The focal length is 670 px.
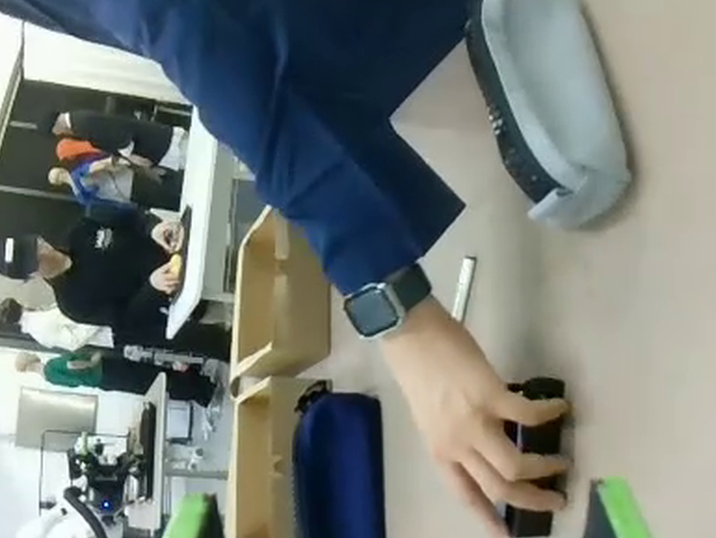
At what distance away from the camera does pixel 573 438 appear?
46.0 centimetres

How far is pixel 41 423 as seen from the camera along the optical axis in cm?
601.1

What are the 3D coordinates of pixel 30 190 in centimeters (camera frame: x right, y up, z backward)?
(-333.7, 84.8, -625.1)

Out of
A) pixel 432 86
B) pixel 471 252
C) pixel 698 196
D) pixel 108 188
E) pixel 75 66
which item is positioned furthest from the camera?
pixel 75 66

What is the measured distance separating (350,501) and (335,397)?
0.118 metres

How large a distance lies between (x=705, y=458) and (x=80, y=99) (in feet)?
23.515

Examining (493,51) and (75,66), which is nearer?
(493,51)

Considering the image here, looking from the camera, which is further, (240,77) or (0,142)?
(0,142)

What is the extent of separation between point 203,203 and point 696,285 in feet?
6.497

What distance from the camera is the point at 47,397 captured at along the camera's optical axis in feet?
19.932

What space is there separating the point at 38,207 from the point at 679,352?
6.862 m

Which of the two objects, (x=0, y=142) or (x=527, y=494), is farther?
(x=0, y=142)

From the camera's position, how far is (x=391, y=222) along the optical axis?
18.68 inches

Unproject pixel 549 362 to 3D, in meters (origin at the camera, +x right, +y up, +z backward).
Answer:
(0.149, -0.071, -0.500)

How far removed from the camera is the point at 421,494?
2.114 feet

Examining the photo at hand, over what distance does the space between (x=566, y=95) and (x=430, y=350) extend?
0.702 ft

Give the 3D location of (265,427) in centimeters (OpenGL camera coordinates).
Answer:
(-14.6, -24.5, -101.1)

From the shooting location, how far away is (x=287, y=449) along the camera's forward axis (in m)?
0.839

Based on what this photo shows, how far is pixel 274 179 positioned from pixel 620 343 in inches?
10.85

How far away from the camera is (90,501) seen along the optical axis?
1132mm

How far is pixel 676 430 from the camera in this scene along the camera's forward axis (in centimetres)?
37.5

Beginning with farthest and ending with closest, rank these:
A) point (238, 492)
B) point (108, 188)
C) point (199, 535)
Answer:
point (108, 188) > point (238, 492) > point (199, 535)

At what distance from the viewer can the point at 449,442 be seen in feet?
1.590
